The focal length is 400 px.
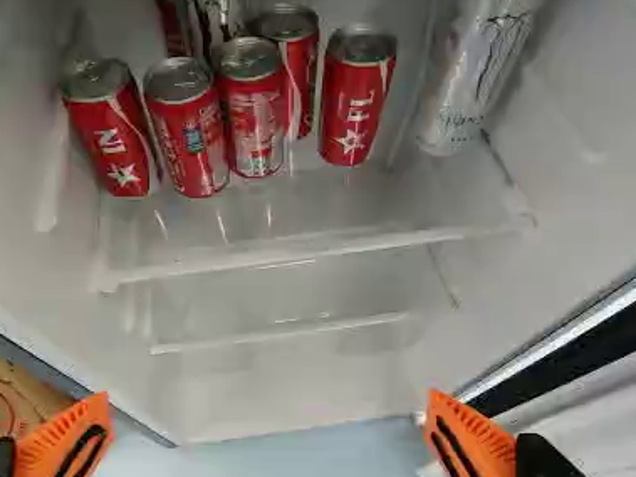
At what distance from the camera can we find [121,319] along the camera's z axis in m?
0.380

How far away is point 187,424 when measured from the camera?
0.565m

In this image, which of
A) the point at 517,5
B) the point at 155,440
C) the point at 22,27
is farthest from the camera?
the point at 155,440

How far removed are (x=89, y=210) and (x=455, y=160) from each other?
1.265 ft

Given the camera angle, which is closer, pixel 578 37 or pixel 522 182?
pixel 578 37

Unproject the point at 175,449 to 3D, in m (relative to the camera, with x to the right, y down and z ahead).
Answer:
(-0.219, 0.324, 0.550)

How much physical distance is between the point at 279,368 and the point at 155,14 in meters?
0.496

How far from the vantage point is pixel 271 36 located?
1.188 ft

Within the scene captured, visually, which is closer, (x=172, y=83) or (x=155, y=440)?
(x=172, y=83)

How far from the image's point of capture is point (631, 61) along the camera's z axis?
0.295 metres

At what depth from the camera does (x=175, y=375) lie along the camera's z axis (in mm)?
560

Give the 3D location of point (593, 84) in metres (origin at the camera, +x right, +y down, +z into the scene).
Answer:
(0.188, -0.102, 0.325)

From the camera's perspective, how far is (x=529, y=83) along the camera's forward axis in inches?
15.16

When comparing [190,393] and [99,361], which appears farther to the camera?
[190,393]

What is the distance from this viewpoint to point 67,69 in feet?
1.052

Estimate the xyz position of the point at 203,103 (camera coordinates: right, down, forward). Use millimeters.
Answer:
(-86, -99, 314)

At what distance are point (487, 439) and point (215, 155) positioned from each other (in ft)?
0.955

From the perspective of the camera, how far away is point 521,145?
0.403 metres

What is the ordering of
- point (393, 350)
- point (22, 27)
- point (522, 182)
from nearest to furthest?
point (22, 27) < point (522, 182) < point (393, 350)

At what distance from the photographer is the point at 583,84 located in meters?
0.333

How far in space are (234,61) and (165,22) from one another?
11.3cm

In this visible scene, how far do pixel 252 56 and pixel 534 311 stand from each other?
0.336 metres

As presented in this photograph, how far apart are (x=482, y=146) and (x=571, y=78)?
0.363 feet
